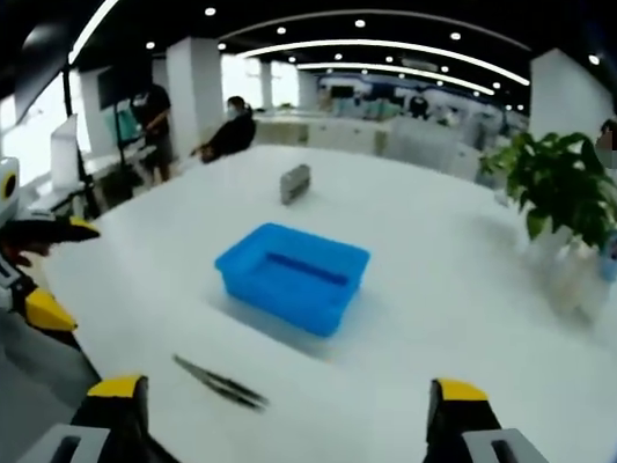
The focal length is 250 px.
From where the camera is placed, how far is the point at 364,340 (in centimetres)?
26.1

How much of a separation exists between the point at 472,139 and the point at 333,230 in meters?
2.776

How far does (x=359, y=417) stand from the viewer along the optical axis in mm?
180

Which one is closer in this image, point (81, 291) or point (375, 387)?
point (375, 387)

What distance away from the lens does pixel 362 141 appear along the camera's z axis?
233.0 cm

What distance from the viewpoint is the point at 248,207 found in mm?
555

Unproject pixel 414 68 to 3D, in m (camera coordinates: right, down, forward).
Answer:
(2.000, -3.032, 3.495)

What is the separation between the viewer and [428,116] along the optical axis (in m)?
3.633

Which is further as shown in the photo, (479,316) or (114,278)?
(114,278)

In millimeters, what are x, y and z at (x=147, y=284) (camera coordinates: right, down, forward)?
(-255, 78, 324)

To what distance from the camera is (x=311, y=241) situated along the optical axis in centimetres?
35.1

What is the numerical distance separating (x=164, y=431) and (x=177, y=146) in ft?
12.528

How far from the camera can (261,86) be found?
4.479 m

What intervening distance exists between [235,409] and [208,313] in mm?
137

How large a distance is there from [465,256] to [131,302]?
1.945 feet

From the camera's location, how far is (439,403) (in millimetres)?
73

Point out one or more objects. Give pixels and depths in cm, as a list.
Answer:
- tweezers (220,382): 20.5 cm

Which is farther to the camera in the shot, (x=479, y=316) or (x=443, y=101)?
(x=443, y=101)
